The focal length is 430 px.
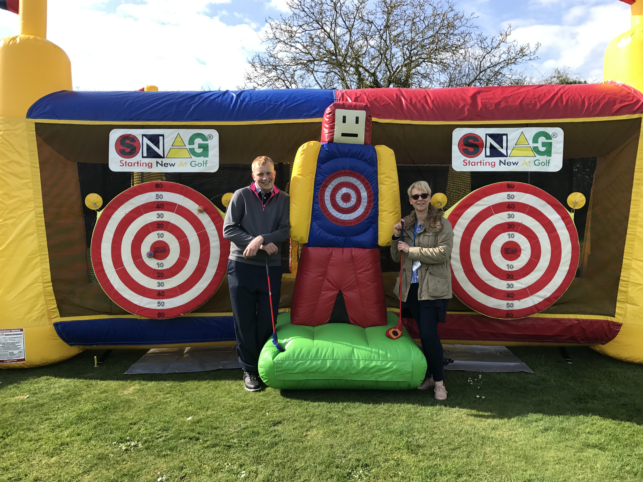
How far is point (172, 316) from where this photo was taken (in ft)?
11.9

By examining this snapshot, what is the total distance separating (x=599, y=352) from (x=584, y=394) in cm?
86

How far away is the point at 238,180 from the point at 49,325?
6.61ft

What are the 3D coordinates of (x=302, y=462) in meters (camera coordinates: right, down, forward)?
(-0.11, 1.20, 2.31)

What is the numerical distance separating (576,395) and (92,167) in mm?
4225

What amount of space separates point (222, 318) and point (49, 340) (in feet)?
4.78

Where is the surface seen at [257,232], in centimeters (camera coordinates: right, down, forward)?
(-48, -6, 315)

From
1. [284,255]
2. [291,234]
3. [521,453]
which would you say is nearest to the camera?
[521,453]

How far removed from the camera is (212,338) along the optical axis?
3.71 meters

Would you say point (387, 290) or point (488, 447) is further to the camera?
point (387, 290)

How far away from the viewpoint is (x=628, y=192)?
3516mm

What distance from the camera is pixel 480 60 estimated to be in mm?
13609

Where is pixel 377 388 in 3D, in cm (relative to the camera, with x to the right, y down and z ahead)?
(40, 106, 306)

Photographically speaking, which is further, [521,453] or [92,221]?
[92,221]

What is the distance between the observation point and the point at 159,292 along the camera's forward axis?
3.62 meters

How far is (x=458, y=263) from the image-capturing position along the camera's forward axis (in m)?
3.59

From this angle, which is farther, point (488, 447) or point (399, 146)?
point (399, 146)

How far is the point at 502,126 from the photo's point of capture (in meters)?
3.58

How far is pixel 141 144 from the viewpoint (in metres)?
3.61

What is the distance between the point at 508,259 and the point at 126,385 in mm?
3254

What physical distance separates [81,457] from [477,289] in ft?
9.94

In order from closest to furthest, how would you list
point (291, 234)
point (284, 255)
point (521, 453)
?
point (521, 453), point (291, 234), point (284, 255)

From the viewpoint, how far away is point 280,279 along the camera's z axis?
3.24m
